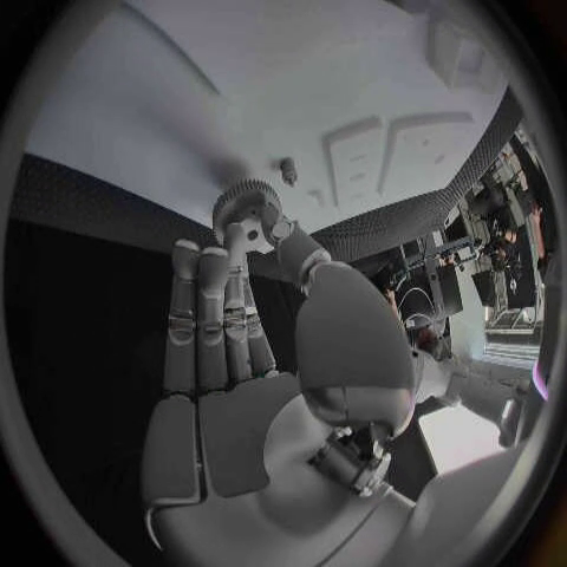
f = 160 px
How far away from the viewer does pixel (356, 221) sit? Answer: 28 centimetres
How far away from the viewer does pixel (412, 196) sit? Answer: 20 centimetres
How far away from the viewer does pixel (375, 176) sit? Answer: 15 centimetres
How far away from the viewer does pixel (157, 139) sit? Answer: 7 centimetres
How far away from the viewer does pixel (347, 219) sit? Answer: 26 centimetres
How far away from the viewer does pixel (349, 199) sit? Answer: 19 centimetres
